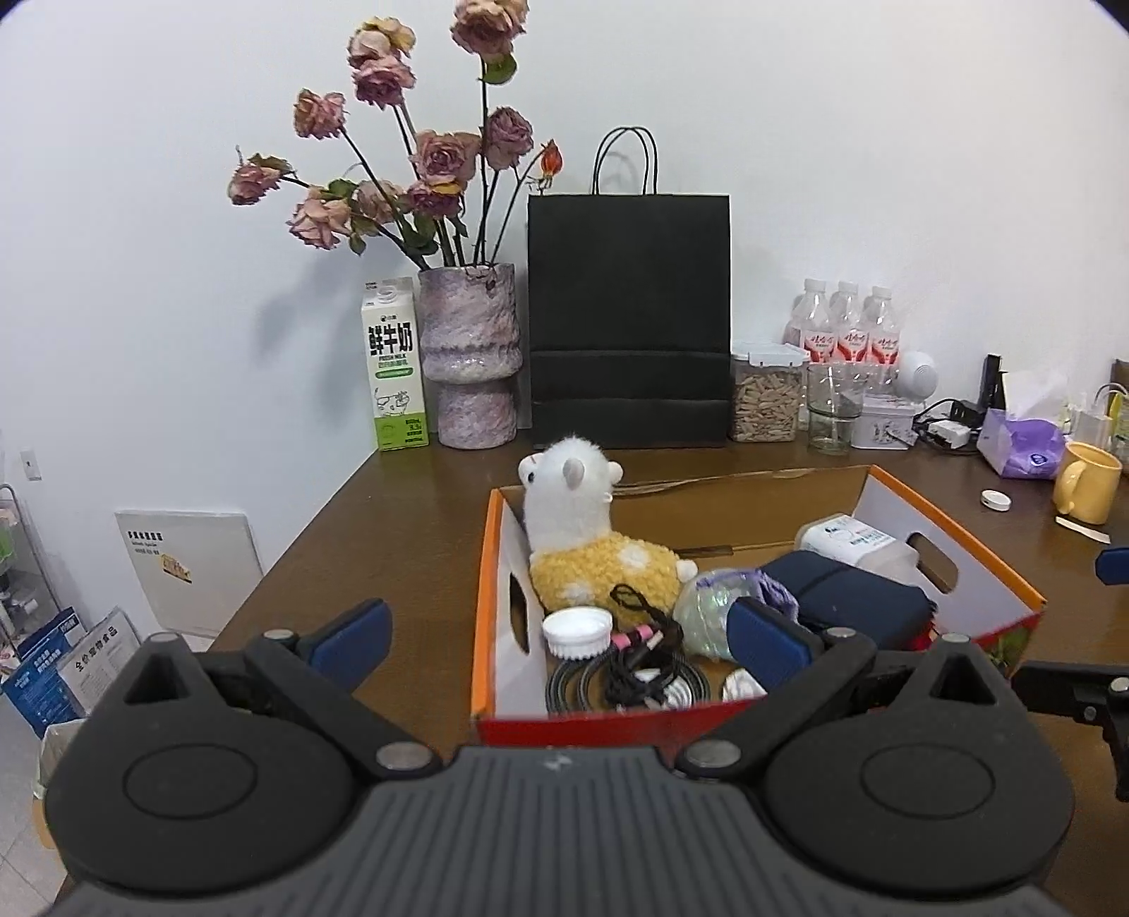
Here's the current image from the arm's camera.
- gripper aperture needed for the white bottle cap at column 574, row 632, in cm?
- 3.9 cm
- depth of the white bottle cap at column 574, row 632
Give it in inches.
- 11.6 in
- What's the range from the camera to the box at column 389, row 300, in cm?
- 64.7 cm
